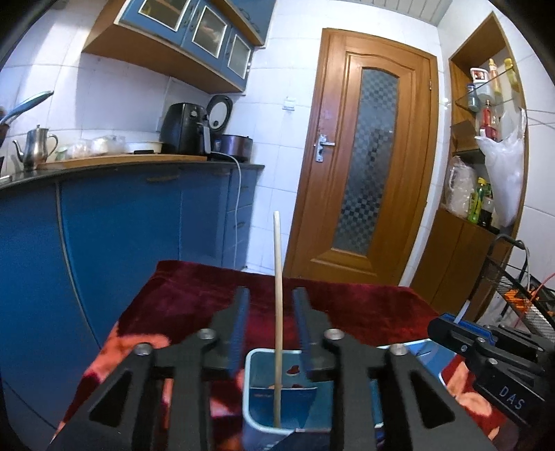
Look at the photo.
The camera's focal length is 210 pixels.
The surface at <98, 181> vs the surface at <157, 171>, which is nearer the lens?
1) the surface at <157, 171>
2) the surface at <98, 181>
-> 2
which one is more distant the surface at <261, 368> or the surface at <222, 390>
1) the surface at <222, 390>
2) the surface at <261, 368>
-> 1
In this picture, how far from the camera is the surface at <431, 200>?
1) 111.8 cm
2) 11.8 cm
3) 52.9 cm
4) 25.0 cm
-> 1
Distance between the surface at <261, 368> and the surface at <157, 171> please
1) 64.3 cm
2) 38.2 cm
-> 1
How far does the camera sit from the surface at <292, 116>?
1) 124.9 cm
2) 82.2 cm
3) 189.7 cm
4) 288.1 cm
-> 1
How far is the surface at <441, 342> from where the picture was taken?
1) 10.7 cm
2) 21.6 cm
3) 2.6 cm
4) 5.3 cm
-> 1
